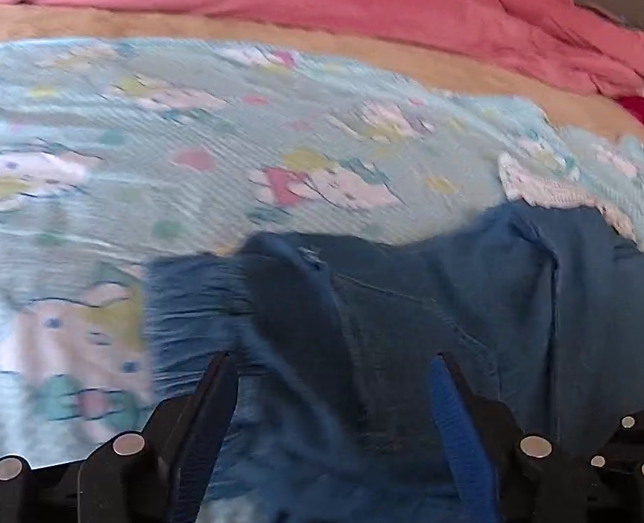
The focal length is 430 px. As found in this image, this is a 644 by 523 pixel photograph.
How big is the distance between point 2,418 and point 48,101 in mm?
321

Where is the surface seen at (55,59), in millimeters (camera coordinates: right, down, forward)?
(-324, -244, 406)

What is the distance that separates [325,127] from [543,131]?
1.102 feet

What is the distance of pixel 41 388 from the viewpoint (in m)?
0.164

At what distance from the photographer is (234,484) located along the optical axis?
0.515 ft

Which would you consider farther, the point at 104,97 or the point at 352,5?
the point at 352,5

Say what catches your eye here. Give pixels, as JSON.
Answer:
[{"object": "frayed hem", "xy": [190, 317]}]

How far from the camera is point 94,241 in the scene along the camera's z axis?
0.244 meters

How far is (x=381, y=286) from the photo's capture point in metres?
0.242

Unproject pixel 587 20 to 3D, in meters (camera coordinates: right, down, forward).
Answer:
(0.793, -0.723, 0.956)

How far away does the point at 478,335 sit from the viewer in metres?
0.245

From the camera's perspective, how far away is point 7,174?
262mm

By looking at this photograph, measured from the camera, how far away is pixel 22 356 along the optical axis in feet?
0.562

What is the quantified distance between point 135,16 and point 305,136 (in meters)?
0.447

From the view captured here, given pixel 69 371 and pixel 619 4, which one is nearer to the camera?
pixel 69 371

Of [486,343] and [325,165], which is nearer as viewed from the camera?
[486,343]

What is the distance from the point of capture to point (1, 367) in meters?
0.164

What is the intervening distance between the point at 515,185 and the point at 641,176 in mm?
374
